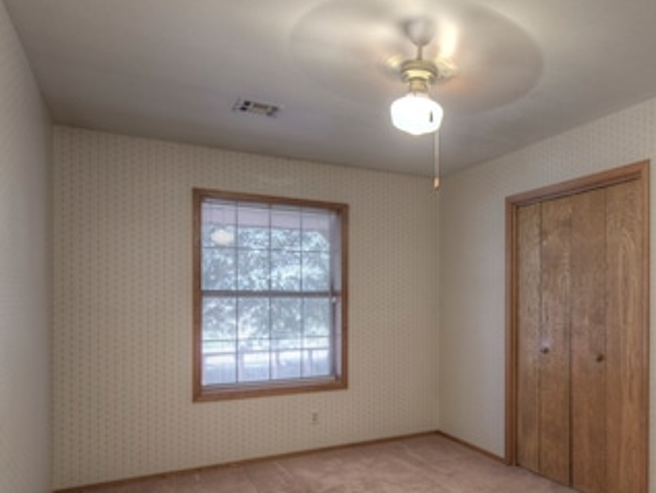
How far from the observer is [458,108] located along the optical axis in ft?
10.9

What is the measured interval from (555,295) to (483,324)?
930mm

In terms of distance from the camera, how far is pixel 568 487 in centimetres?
340

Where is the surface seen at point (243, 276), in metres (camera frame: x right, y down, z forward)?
(-0.62, 0.26, 4.70)

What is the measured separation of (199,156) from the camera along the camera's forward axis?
4.64m

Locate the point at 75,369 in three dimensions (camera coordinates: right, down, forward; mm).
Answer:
(-1657, 875, 4235)

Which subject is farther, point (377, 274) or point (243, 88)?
point (377, 274)

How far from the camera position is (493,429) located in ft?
13.9

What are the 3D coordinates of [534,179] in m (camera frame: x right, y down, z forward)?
(1.56, -0.51, 3.89)

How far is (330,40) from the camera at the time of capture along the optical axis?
2605 mm

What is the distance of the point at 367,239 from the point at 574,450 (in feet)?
8.33

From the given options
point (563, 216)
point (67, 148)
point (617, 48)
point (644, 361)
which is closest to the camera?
point (617, 48)

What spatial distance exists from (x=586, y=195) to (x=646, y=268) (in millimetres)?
743

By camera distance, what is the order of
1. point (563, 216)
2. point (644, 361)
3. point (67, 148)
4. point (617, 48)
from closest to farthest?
1. point (617, 48)
2. point (644, 361)
3. point (563, 216)
4. point (67, 148)

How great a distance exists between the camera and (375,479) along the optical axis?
3873 mm

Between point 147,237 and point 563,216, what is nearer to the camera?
point 563,216

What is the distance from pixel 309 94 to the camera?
3316 millimetres

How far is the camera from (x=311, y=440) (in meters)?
4.69

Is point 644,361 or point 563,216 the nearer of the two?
point 644,361

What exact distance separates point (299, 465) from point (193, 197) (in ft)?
7.34

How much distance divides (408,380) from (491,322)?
1.10m

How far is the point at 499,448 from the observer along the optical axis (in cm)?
411

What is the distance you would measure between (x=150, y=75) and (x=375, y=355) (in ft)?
9.37
